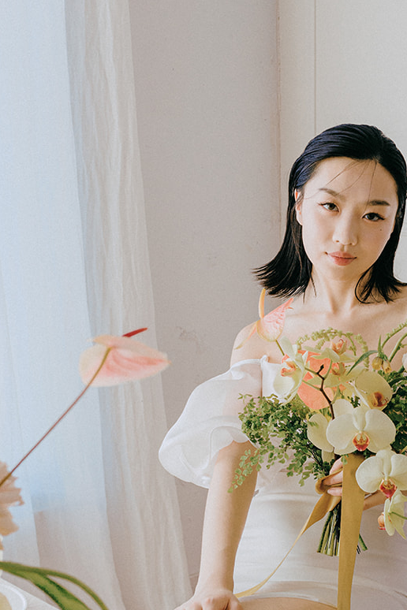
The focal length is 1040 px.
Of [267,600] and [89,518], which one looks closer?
[267,600]

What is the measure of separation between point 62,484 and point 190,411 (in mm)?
1029

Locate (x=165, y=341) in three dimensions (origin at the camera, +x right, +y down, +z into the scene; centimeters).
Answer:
(-12, 11, 322)

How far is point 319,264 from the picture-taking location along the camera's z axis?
1.94m

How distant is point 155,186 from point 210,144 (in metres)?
0.23

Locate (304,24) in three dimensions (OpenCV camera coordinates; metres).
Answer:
(0.30, -0.83, 3.24)

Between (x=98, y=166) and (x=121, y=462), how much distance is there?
2.71 feet

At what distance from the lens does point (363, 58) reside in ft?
9.95

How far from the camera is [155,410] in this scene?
3.00m

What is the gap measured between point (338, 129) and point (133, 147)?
43.9 inches

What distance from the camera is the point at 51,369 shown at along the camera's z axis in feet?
9.39

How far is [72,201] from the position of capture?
287 cm

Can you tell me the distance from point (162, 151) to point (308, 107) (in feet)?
1.57

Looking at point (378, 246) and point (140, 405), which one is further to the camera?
point (140, 405)

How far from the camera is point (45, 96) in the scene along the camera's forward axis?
9.26 feet

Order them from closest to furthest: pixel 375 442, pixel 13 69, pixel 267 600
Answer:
pixel 375 442 → pixel 267 600 → pixel 13 69

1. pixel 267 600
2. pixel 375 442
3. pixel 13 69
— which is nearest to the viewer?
pixel 375 442

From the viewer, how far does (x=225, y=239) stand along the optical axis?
3.31m

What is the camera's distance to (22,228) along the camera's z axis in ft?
9.24

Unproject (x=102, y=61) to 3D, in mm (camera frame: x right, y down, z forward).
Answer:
(-269, -644, 2898)

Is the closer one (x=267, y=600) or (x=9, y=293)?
(x=267, y=600)

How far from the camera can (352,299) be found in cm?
201

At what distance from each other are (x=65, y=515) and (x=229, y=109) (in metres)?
1.32
